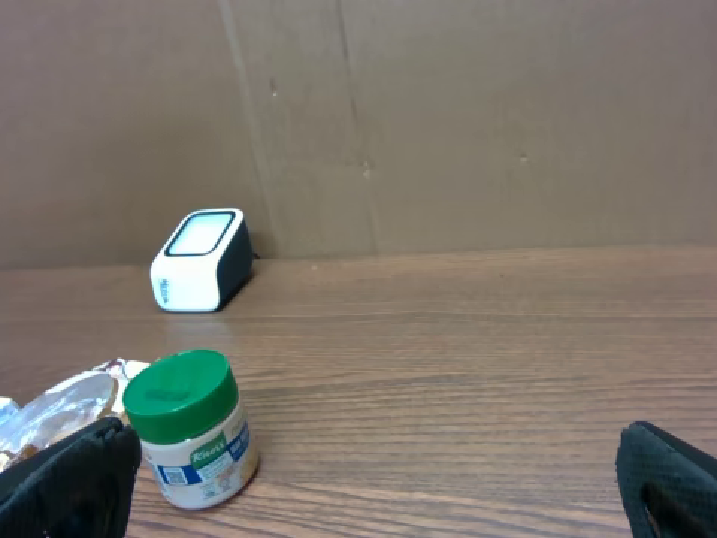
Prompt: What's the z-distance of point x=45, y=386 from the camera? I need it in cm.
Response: About 49.6 centimetres

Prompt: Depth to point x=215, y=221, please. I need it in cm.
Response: About 62.7 centimetres

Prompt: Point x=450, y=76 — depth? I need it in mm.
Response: About 546 millimetres

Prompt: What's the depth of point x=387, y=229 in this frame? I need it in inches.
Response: About 25.6 inches

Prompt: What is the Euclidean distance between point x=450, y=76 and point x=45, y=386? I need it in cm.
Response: About 53.6 centimetres

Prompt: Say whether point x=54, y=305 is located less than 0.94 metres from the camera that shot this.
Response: Yep

